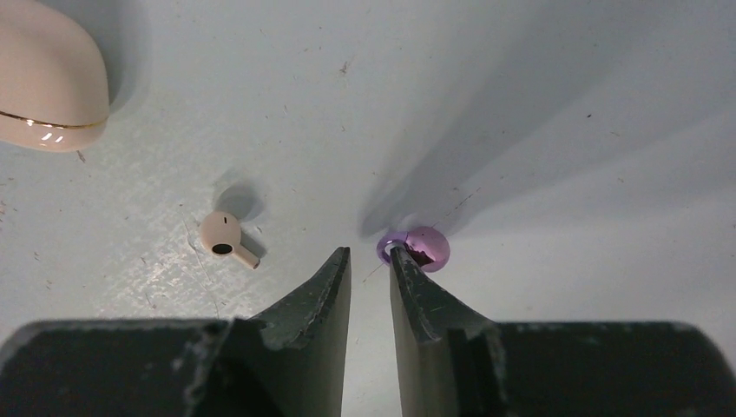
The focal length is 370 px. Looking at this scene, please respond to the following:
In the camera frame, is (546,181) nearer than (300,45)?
No

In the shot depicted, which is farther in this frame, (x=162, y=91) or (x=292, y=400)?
(x=162, y=91)

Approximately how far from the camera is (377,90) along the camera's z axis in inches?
4.80

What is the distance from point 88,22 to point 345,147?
0.09 metres

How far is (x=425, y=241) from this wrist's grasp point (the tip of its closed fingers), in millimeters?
23

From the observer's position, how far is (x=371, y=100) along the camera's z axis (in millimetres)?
124

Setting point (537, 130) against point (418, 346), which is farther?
point (537, 130)

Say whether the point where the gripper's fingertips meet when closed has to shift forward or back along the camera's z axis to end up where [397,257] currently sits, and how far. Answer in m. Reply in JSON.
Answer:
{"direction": "back", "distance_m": 0.022}

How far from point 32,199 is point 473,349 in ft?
0.62

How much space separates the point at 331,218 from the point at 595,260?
0.11 meters

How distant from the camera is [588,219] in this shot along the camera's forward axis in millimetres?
145

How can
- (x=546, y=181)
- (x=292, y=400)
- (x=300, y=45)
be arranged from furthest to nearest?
(x=546, y=181), (x=300, y=45), (x=292, y=400)

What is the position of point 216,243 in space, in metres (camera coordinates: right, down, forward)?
(-0.058, 0.013, 0.141)

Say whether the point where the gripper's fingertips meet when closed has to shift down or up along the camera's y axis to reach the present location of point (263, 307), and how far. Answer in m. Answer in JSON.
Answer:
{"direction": "down", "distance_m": 0.031}

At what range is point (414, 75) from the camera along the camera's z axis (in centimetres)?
11.9

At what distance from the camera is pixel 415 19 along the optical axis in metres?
0.11

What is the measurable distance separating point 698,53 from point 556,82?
4.0cm

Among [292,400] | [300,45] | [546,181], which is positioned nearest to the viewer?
[292,400]

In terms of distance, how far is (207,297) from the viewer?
0.18 metres

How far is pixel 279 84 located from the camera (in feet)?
0.40

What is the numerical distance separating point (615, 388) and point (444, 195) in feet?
0.38

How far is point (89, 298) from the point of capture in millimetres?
186

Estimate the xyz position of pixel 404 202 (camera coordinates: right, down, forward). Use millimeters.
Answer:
(13, -3, 145)

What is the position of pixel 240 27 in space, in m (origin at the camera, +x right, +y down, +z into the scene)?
(-0.040, -0.056, 0.113)

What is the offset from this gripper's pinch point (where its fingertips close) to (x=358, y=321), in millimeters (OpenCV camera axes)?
(-6, 38, 36)

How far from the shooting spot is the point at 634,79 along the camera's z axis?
11.6cm

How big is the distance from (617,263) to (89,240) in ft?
0.76
